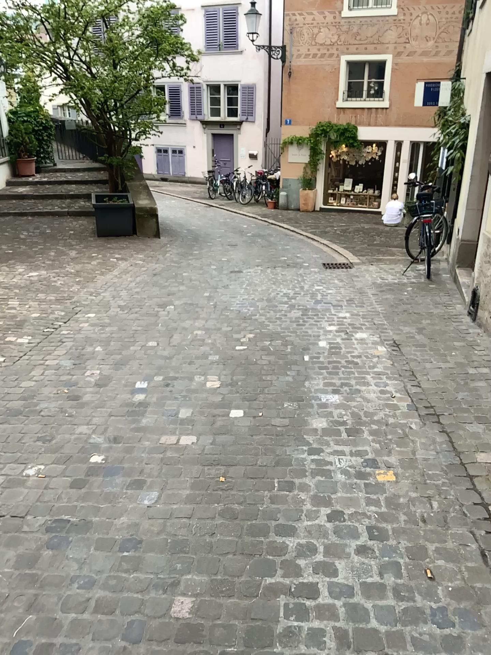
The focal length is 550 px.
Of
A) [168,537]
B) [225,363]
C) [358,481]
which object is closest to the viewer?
[168,537]

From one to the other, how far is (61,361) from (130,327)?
82cm

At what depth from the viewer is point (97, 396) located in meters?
3.50

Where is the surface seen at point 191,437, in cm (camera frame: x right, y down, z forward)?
(-29, 64, 298)

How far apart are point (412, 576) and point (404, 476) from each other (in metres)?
0.64

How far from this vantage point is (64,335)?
4.65 m

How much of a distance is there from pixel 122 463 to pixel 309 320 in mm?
2587

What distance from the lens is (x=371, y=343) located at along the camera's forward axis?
4.33 m

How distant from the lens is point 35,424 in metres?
3.15

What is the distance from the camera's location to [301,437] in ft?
9.71

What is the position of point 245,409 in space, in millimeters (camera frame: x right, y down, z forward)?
(6, 536, 3289)

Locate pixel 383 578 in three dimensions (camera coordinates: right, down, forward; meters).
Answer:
(0.50, 0.93, 1.98)

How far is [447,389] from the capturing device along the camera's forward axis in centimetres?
350

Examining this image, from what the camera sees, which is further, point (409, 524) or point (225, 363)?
point (225, 363)

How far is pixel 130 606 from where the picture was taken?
188 centimetres

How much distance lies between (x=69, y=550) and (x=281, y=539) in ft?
2.75

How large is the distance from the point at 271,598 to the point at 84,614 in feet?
2.09

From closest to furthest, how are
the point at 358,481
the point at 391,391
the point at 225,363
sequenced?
the point at 358,481 → the point at 391,391 → the point at 225,363

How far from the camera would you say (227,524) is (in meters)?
2.28

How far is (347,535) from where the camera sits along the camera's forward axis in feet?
7.21

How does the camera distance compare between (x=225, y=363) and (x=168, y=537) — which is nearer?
(x=168, y=537)

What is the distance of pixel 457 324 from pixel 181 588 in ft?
11.5
